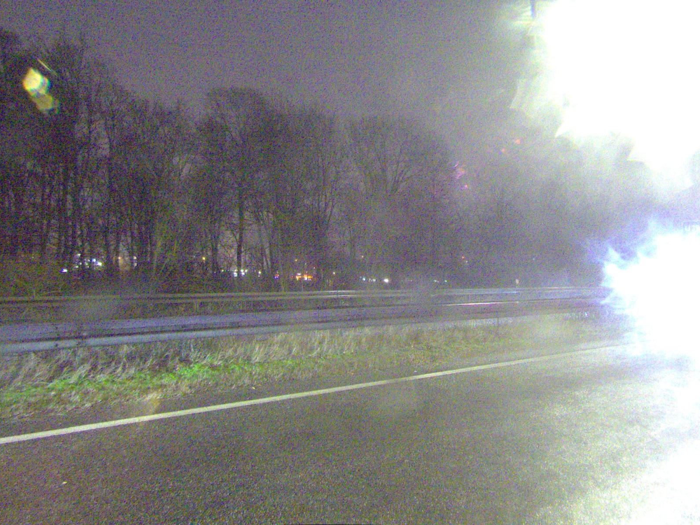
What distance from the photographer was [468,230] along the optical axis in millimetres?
60328

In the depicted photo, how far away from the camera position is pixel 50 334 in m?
4.86

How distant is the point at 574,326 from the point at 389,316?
17.6 feet

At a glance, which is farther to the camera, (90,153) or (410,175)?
(90,153)

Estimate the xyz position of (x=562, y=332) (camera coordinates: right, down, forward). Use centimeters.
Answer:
(464, 147, 959)

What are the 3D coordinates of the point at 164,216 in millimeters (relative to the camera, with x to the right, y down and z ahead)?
(-9293, -2215, 21279)

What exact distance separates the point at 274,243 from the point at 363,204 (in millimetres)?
5979

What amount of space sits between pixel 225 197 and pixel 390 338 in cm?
2097

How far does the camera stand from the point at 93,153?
119ft

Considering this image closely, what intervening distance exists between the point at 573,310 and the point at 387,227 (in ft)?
43.0

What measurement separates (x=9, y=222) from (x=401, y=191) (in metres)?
23.0

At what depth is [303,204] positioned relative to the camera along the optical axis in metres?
23.6

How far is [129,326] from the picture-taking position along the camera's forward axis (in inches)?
209

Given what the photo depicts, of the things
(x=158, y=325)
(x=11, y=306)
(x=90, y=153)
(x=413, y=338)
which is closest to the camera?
(x=158, y=325)

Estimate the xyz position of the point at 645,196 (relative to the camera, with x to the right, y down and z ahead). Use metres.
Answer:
(10.19, -2.18, 15.28)

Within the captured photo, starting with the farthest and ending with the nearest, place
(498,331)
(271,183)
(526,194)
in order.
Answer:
1. (526,194)
2. (271,183)
3. (498,331)

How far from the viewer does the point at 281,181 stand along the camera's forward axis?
2534 centimetres

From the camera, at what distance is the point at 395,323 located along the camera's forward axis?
26.8 feet

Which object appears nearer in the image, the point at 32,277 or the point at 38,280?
the point at 32,277

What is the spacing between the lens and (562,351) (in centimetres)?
759

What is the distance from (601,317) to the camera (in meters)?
11.2

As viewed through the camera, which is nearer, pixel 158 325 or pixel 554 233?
pixel 158 325

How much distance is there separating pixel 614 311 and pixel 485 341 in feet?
19.1
